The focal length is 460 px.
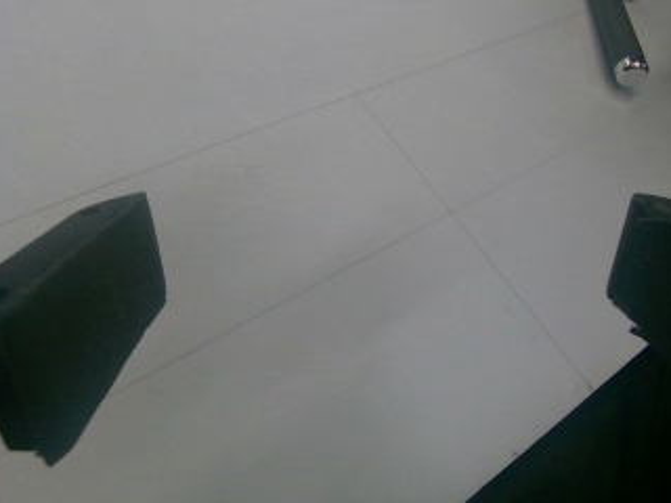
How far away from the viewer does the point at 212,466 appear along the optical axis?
0.170 m

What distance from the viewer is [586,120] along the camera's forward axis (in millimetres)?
281

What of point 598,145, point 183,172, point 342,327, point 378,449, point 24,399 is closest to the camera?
point 24,399

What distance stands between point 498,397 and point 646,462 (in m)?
0.069

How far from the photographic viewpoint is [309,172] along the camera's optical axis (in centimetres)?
23.8

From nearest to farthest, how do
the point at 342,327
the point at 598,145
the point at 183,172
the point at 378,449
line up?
the point at 378,449, the point at 342,327, the point at 183,172, the point at 598,145

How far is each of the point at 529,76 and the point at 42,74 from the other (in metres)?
0.287

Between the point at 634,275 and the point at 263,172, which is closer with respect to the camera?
the point at 634,275

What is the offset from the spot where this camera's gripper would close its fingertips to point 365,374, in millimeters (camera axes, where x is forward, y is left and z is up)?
(86, -3, -57)

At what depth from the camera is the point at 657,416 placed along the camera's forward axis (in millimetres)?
198

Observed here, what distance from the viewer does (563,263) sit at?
232mm

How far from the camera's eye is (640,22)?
1.108 feet

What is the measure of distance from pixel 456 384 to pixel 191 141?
0.576 feet

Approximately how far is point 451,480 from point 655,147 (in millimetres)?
244

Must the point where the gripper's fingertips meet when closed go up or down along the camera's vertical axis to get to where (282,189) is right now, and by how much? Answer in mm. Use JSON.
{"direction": "up", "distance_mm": 27}

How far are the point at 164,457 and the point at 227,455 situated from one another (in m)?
0.022

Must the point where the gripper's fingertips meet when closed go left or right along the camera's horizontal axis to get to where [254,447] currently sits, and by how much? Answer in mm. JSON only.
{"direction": "left", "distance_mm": 40}

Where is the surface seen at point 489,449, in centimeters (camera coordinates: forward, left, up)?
(18.5, -6.4, -8.2)

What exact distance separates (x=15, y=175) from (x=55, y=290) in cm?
19.2

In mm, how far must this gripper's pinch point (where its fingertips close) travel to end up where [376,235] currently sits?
119

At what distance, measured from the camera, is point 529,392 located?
0.650ft

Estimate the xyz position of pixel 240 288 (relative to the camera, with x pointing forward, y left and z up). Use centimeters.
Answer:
(20.4, 4.2, -1.6)

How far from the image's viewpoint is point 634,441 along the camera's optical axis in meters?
0.193

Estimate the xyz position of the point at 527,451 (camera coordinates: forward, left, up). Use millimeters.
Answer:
(186, -80, -84)

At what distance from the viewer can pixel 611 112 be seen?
0.945 ft

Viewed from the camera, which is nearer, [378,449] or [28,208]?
[378,449]

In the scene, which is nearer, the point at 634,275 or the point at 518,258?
the point at 634,275
